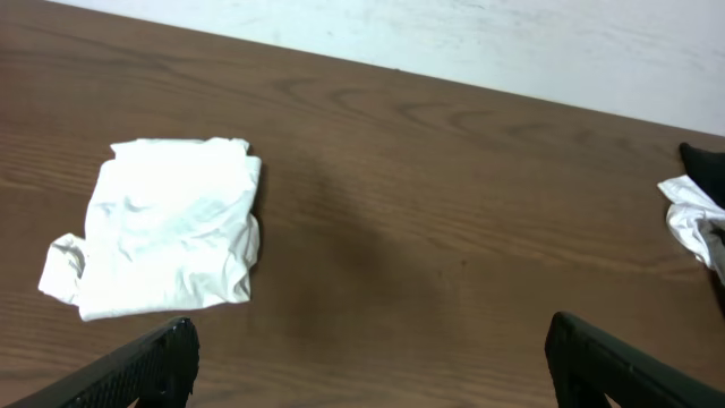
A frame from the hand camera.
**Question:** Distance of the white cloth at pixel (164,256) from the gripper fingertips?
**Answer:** Distance is 31.5 cm.

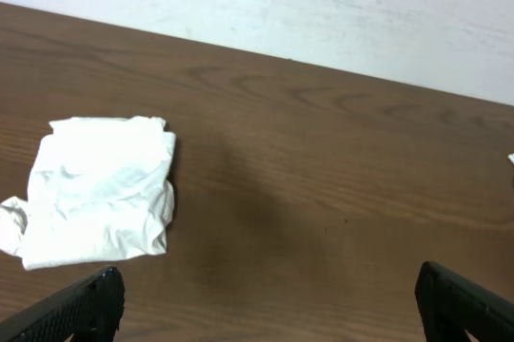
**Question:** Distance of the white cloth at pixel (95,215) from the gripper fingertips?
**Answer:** Distance is 31.5 cm.

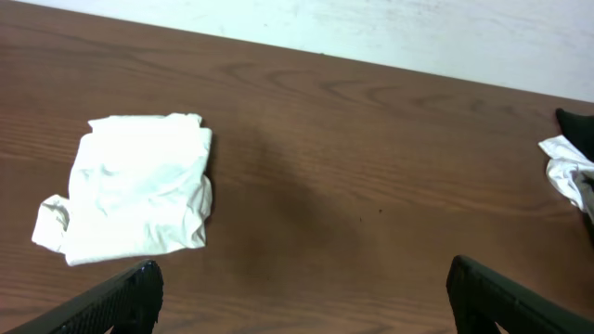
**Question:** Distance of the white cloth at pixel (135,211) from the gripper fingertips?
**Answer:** Distance is 31.5 cm.

